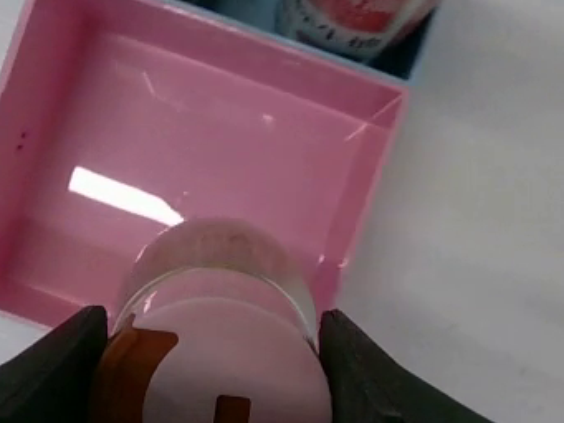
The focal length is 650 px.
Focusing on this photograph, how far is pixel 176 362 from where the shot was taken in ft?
0.380

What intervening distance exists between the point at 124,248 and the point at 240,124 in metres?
0.090

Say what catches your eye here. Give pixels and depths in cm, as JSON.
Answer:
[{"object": "pink tray", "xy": [189, 139], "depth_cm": 34.4}]

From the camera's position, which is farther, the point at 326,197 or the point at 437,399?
the point at 326,197

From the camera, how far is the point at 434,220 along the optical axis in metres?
0.357

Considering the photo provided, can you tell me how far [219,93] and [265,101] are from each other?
0.082 feet

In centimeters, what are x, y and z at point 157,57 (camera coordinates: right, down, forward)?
(-6.6, -8.2, 34.3)

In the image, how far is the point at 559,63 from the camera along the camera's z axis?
14.38 inches

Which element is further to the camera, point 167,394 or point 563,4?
point 563,4

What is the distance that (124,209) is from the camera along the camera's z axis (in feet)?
1.115

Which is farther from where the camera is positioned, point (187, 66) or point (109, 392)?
point (187, 66)

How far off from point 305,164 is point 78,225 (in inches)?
4.90

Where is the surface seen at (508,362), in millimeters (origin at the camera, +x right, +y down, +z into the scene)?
(123, 83, 358)

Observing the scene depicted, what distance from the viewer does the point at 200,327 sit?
0.117m

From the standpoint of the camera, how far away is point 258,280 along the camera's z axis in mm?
135

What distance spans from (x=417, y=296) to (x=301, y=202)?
81 mm

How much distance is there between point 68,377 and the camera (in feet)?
0.365

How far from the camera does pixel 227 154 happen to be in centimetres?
34.5
